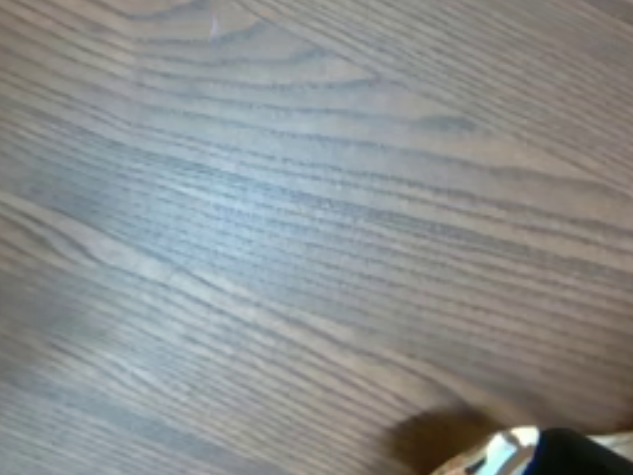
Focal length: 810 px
[request] Which is the closer of the two, the spot at (416, 451) or the spot at (58, 372)? Reply in plain English.
[reply] Of the spot at (416, 451) and the spot at (58, 372), the shallower in depth is the spot at (58, 372).
[request] What's the range from the camera to the spot at (67, 352) (centimeters)? Reply in plain English.
[reply] The spot at (67, 352) appears at a camera distance of 36 cm.
[request] Could you tell me how far apart the spot at (174, 206) and the spot at (58, 372) really are (centimeters)? Reply in plain English.
[reply] The vector from the spot at (174, 206) to the spot at (58, 372) has a length of 9 cm.
[request] What depth would a depth sensor at the camera report for the spot at (483, 63) (centimeters)? Reply in plain English.
[reply] The spot at (483, 63) has a depth from the camera of 42 cm.
[request] At what distance from the camera does the spot at (453, 473) appear (centimeters)? Reply in plain English.
[reply] The spot at (453, 473) is at a depth of 39 cm.
[request] I need to know: is the spot at (174, 206) nearer the camera than the spot at (587, 72) is?
[reply] Yes.
